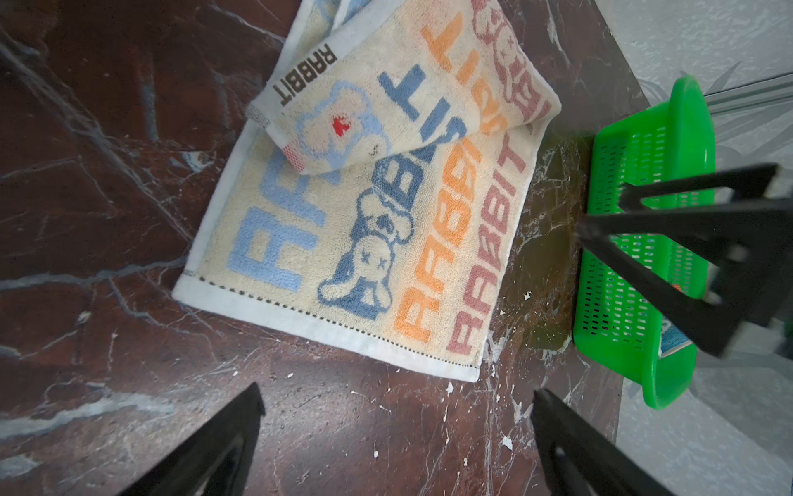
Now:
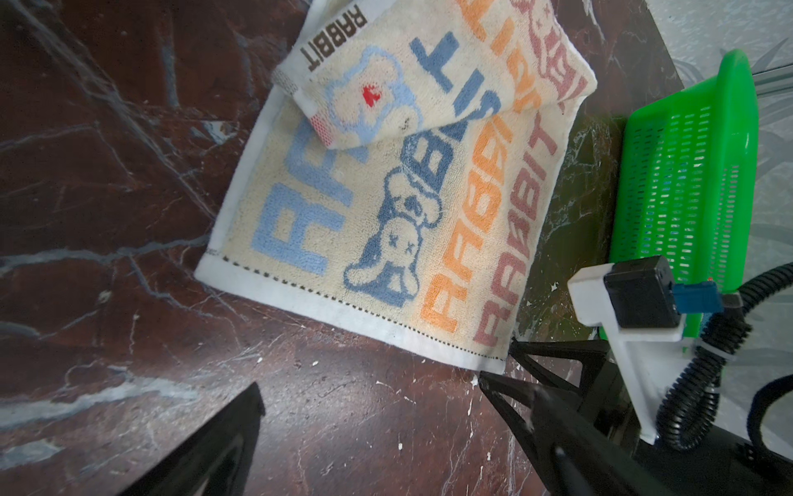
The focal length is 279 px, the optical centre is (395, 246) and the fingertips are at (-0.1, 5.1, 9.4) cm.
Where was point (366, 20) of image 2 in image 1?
[335, 57]
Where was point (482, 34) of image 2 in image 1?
[448, 65]
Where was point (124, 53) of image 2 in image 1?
[107, 93]
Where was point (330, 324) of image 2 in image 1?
[304, 338]
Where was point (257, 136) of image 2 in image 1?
[232, 164]
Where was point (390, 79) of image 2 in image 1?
[359, 110]
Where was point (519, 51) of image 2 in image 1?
[483, 80]
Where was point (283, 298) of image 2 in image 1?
[258, 314]
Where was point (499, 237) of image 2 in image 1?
[470, 251]
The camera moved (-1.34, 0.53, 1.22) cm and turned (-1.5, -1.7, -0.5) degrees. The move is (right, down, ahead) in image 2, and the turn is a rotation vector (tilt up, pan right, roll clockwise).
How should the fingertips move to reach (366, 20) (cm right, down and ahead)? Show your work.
In image 1: (335, 57)
Lens distortion: small
Without the rotation = (335, 57) rotated by (1.5, 1.7, 0.5) degrees = (344, 47)
Disparity in y = 47 - 20 = 27 px
Pixels from centre = 47 - 246 = -199 px
Depth = (focal length * move down - pixels from centre * move ahead) / disparity = (279 * 0.53 - (-199) * 1.22) / 27 = (147.87 - (-242.78)) / 27 = 390.65 / 27 = 14.5 cm
Right of the camera ~ -1.5 cm
Down from the camera ~ -11.0 cm
Offset = (right, down, depth) - fingertips = (-1.5, -11.0, 14.5) - (-0.1, 5.1, 9.4) = (-1.4, -16.1, 5.1) cm
If I closed now, would that point be between the fingertips? no
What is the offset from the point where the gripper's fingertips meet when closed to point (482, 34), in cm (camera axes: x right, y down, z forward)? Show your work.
In image 1: (448, 65)
Lens distortion: small
Without the rotation = (448, 65) rotated by (1.5, 1.7, 0.5) degrees = (459, 54)
Disparity in x = 459 - 482 = -23 px
Pixels from centre = 459 - 395 = 64 px
Depth = (focal length * move right - pixels from centre * move ahead) / disparity = (279 * (-1.34) - 64 * 1.22) / (-23) = (-373.86 - 78.08) / (-23) = -451.94 / (-23) = 19.6 cm
Right of the camera ~ 6.2 cm
Down from the camera ~ -14.0 cm
Offset = (right, down, depth) - fingertips = (6.2, -14.0, 19.6) - (-0.1, 5.1, 9.4) = (6.3, -19.1, 10.2) cm
If I closed now, would that point be between the fingertips? no
